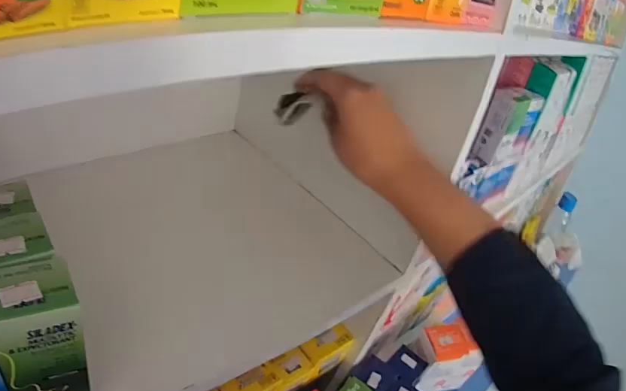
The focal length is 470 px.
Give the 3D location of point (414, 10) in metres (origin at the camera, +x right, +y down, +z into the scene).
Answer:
(0.063, -0.104, 0.249)

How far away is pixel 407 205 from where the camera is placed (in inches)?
13.50

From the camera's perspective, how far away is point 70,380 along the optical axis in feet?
0.772

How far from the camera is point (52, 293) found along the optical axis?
198 mm

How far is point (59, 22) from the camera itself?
4.93 inches

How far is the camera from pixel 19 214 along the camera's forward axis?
0.230 m

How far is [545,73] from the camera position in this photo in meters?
0.549

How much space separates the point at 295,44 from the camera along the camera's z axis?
0.190 metres

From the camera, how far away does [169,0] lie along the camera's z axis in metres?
0.151

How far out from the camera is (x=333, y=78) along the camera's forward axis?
1.273 feet
